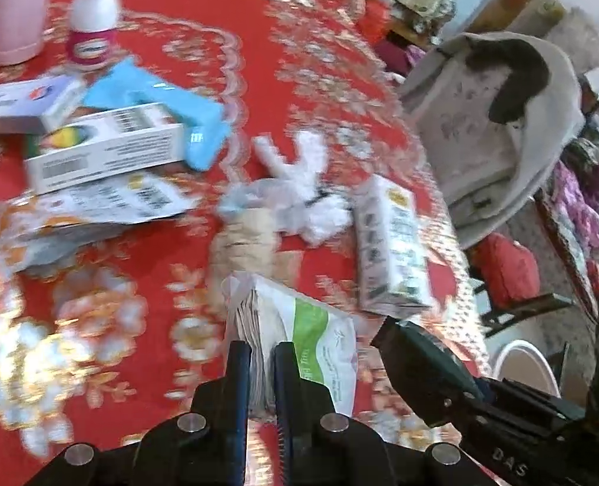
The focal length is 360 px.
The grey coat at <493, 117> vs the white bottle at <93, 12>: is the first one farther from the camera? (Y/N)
Y.
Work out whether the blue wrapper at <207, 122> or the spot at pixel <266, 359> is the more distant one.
It's the blue wrapper at <207, 122>.
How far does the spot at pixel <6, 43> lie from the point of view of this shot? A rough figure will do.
Approximately 21 cm.
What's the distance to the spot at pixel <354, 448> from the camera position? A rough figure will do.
About 7 cm from the camera.
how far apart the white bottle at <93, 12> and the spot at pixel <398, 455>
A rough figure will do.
Around 35 cm, point to point.
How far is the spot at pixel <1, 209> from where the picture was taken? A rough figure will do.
That's 15 cm.
